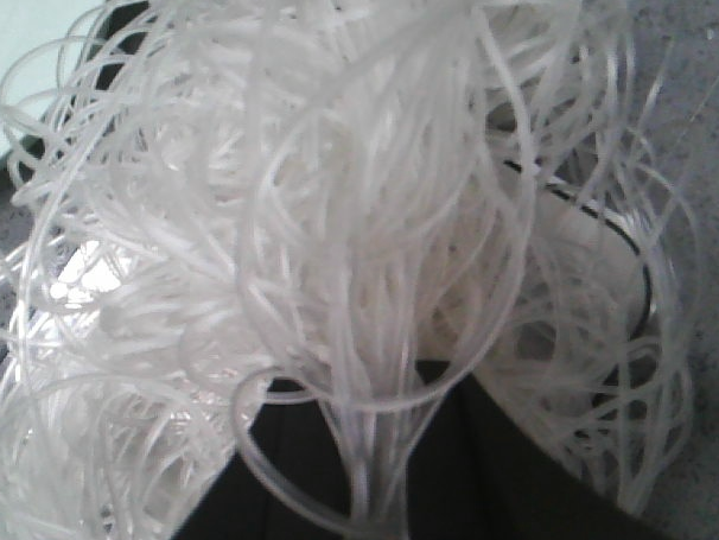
From the viewpoint of this photo, the vermicelli at pixel <338, 218> is 11.1 cm away.
From the viewpoint of this photo, the point at <343, 521> is 7.3 cm away.
Compared with the point at <105, 177>, the point at <653, 203> is farther from the lens by 4.1 cm.
The point at <415, 490> sits 7.9 cm from the camera.
Looking at the point at <125, 266> and the point at <420, 353>, the camera sits closer to the point at <420, 353>.
The estimated depth of the point at <381, 345> from the camera is 10.7 cm.
